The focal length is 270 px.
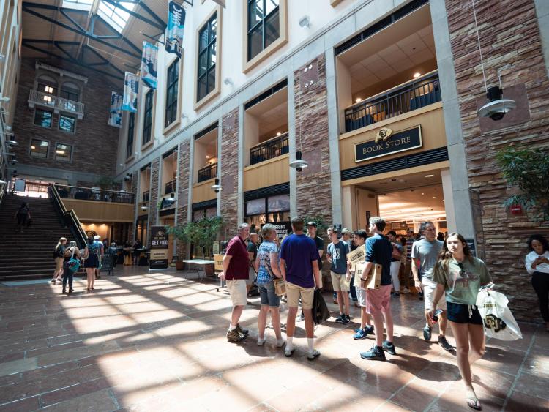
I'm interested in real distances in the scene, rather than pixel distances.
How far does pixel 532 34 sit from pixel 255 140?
8.58 meters

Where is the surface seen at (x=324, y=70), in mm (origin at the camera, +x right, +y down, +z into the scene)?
(1531, -4136, 8250)

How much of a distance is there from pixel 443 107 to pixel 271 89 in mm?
6275

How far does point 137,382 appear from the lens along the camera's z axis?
8.55 feet

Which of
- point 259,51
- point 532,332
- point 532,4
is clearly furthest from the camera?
point 259,51

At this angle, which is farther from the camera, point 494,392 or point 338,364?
point 338,364

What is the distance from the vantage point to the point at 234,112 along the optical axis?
11766 mm

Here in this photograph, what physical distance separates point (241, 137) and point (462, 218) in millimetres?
8394

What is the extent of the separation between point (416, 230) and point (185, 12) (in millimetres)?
19971

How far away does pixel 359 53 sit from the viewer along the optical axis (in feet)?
26.1

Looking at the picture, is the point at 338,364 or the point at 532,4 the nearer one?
the point at 338,364

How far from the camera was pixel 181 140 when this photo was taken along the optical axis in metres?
15.4

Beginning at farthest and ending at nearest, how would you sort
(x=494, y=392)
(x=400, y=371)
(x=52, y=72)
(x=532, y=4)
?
(x=52, y=72) > (x=532, y=4) > (x=400, y=371) > (x=494, y=392)

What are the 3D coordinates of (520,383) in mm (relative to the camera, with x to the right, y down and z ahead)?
(2271, 1633, 2490)

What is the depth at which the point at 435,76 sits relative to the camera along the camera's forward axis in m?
6.47

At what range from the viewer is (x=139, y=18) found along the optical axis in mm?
18094

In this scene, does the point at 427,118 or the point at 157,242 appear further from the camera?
the point at 157,242

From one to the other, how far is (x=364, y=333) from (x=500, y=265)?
3.00 meters

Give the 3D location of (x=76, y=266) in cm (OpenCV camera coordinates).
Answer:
(-517, 159, 706)

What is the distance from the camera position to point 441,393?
236 centimetres

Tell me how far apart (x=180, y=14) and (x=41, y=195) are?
18.2m

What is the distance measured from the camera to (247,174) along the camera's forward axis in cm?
1088

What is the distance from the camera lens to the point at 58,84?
78.0ft
